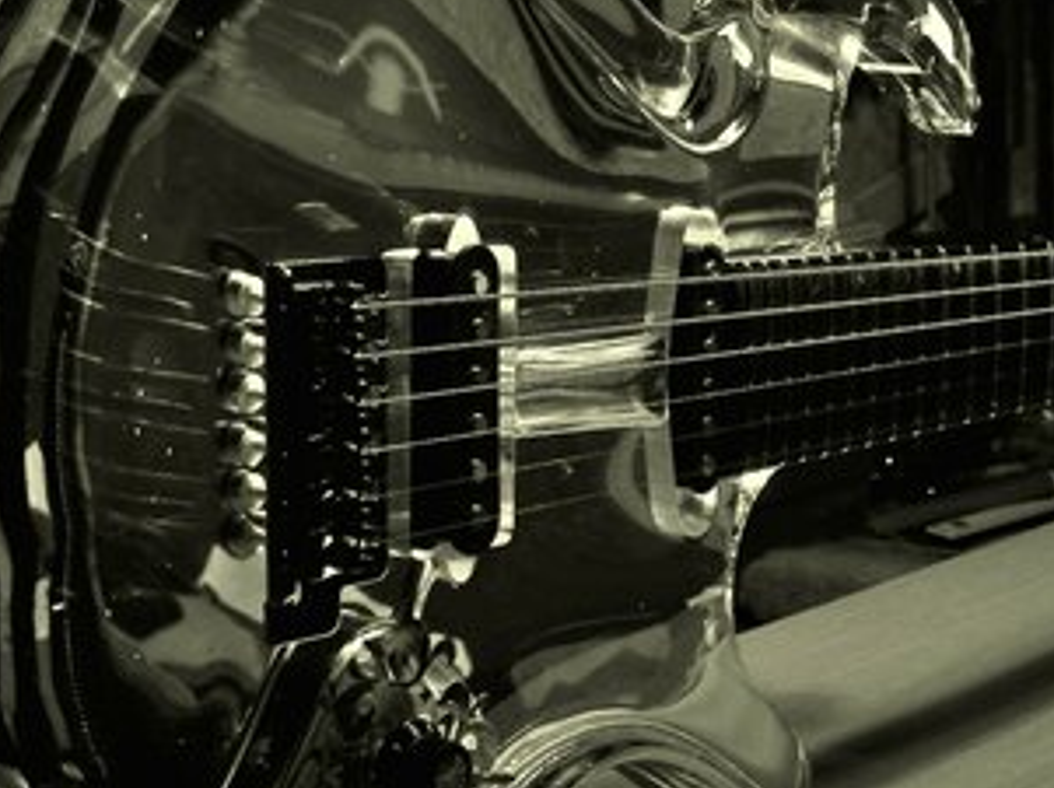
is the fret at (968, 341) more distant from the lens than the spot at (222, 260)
Yes
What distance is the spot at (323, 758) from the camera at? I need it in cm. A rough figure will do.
82 cm
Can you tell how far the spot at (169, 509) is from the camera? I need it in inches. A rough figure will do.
31 in
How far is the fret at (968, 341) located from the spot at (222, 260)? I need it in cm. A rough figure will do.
28 cm
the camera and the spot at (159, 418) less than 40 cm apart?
No
